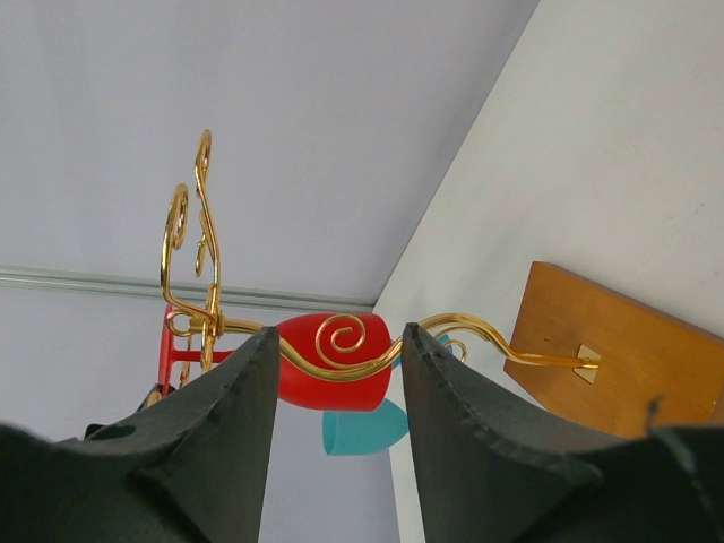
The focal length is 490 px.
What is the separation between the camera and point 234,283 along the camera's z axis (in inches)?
38.08

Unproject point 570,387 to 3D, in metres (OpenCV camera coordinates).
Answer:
(0.176, 0.098, 0.417)

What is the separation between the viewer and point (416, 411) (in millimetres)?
119

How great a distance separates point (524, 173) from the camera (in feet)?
1.82

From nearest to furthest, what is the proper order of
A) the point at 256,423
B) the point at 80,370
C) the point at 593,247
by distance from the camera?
the point at 256,423 → the point at 593,247 → the point at 80,370

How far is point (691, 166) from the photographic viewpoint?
1.159 feet

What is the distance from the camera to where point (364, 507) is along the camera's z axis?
81.6 centimetres

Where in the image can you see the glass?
(353, 390)

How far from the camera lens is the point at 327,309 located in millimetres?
1020

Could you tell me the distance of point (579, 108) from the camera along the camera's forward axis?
0.48 metres

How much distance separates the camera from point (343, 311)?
1050 millimetres

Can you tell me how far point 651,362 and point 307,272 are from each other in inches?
26.91

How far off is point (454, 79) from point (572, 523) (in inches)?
26.69

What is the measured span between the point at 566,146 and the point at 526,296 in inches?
6.05

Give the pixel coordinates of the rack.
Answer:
(205, 226)

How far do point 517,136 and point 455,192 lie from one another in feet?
0.50

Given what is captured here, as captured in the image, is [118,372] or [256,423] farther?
[118,372]

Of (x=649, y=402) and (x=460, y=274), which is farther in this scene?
(x=460, y=274)

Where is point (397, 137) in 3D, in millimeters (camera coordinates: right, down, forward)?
(52, -197, 721)
